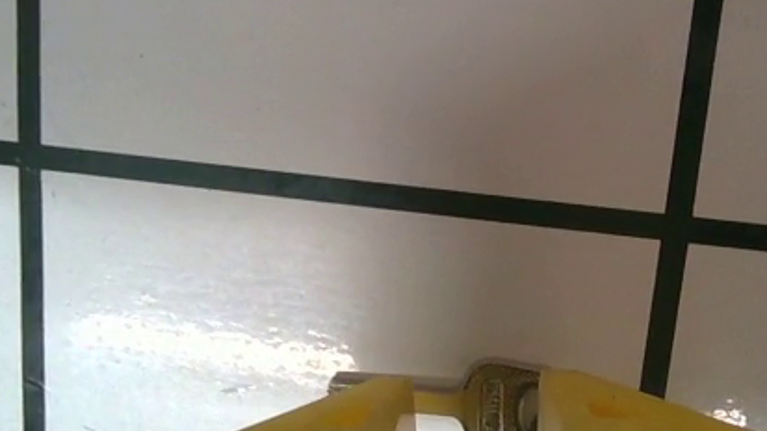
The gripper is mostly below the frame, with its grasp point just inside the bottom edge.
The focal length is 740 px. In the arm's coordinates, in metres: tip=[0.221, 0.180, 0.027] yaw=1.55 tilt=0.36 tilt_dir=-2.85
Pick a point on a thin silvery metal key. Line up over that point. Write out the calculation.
Thin silvery metal key: at (502, 402)
Going straight down, the gripper lands at: (487, 355)
Error right in the image ≈ 0.002 m
Error up in the image ≈ -0.007 m
Image right, in the arm's axes = (cos(yaw), sin(yaw)) = (cos(1.55), sin(1.55)) = (0.021, 1.000)
Image up, in the arm's axes = (-sin(yaw), cos(yaw)) = (-1.000, 0.021)
Move = error right × image right + error up × image up = 0.002 × (0.021, 1.000) + (-0.007) × (-1.000, 0.021) = (0.007, 0.002) m
New position = tip + move = (0.221, 0.180) + (0.007, 0.002) = (0.228, 0.182) m
Length of the move = √(0.007² + 0.002²) = 0.007 m
Already lined up (within 0.02 m)? 0.007 < 0.02, so yes
